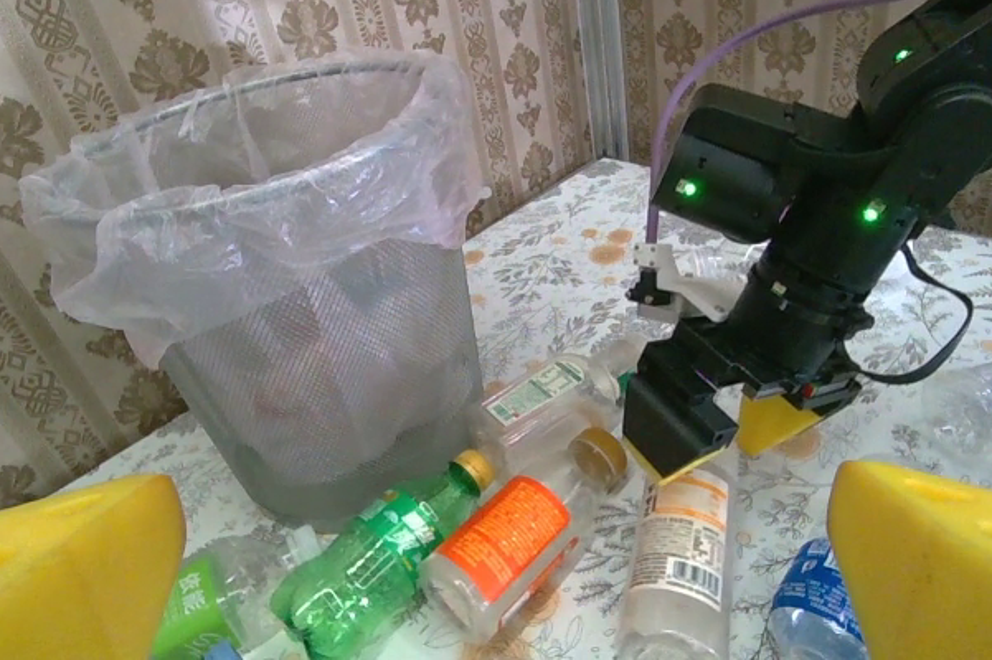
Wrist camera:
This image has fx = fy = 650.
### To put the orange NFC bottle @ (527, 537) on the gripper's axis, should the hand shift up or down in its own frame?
down

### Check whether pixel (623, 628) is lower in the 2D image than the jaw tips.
Yes.

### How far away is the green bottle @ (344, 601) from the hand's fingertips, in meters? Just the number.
0.339

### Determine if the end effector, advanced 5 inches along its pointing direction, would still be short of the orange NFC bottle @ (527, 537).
Yes.

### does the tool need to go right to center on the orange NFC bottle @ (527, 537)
Yes.

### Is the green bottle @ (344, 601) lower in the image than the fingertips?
Yes.

